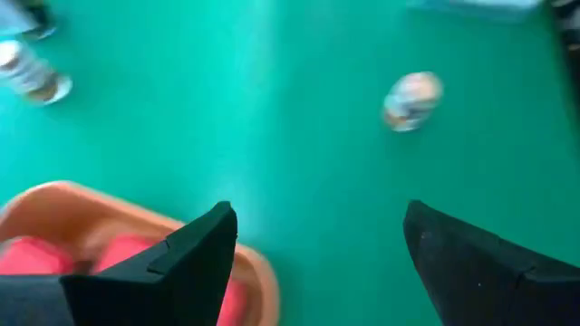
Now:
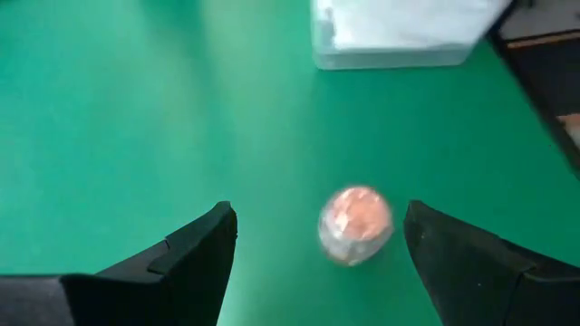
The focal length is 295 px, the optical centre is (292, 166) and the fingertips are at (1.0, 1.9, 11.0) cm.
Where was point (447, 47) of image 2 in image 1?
[508, 8]
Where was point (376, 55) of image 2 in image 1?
[453, 5]
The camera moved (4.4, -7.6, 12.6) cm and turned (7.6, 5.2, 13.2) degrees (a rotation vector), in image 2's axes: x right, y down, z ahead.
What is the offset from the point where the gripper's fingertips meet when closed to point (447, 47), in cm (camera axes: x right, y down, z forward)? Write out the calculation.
Match in image 1: (508, 8)
Lens distortion: small, but the parallax is too slight for a reliable depth
Depth ≈ 26.6 cm
Right of the camera = (x − centre x) × depth / focal length = (447 − 292) × 26.6 / 295 = 14.0 cm
Down from the camera = (y − centre y) × depth / focal length = (47 − 166) × 26.6 / 295 = -10.7 cm
From the fingertips = (right, down, depth) − fingertips = (14.0, -10.7, 26.6) − (1.0, 1.9, 11.0) = (13.0, -12.6, 15.6) cm
Between the fingers? no
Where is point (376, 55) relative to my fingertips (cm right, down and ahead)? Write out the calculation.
Match in image 1: (453, 5)
Lens distortion: small, but the parallax is too slight for a reliable depth
Depth ≈ 28.3 cm
Right of the camera = (x − centre x) × depth / focal length = (376 − 292) × 28.3 / 295 = 8.1 cm
Down from the camera = (y − centre y) × depth / focal length = (55 − 166) × 28.3 / 295 = -10.6 cm
From the fingertips = (right, down, depth) − fingertips = (8.1, -10.6, 28.3) − (1.0, 1.9, 11.0) = (7.1, -12.5, 17.3) cm
Between the fingers? no
